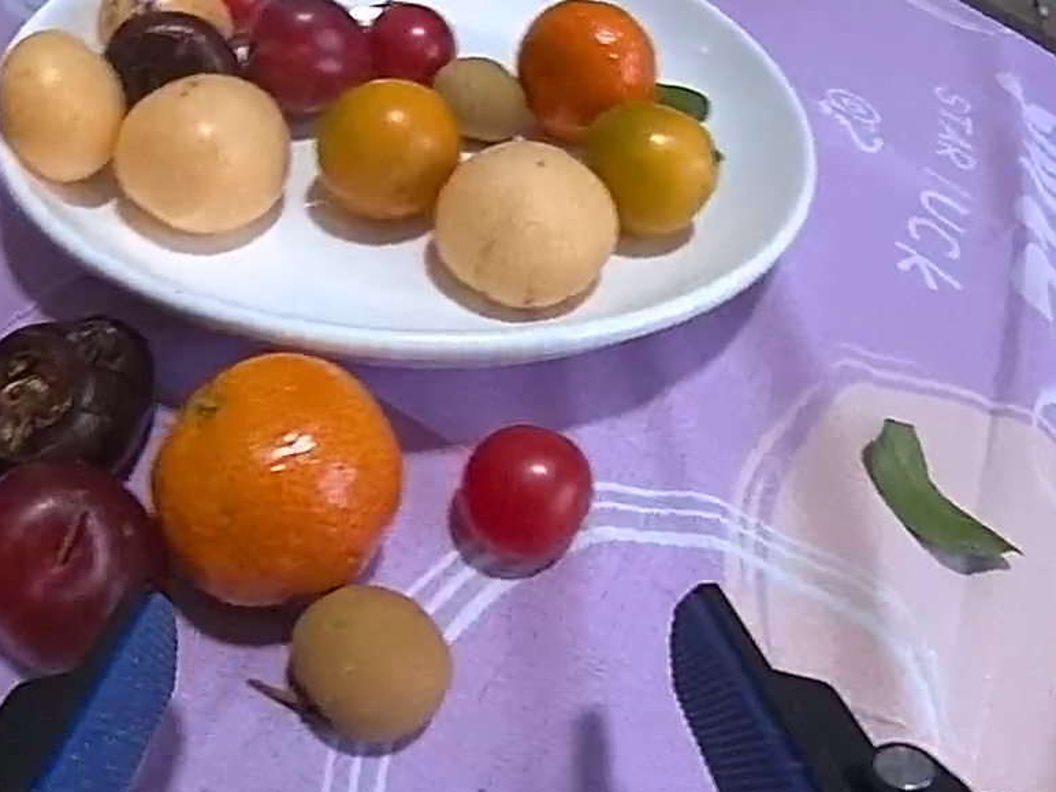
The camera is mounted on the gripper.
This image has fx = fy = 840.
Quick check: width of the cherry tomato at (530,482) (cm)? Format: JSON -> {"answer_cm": 2.6}
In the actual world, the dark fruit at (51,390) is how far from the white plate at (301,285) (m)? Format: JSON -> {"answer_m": 0.071}
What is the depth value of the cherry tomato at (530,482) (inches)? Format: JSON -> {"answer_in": 6.5}
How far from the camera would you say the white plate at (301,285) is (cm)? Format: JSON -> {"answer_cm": 21.2}
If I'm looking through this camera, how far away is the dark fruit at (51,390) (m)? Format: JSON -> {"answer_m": 0.169}
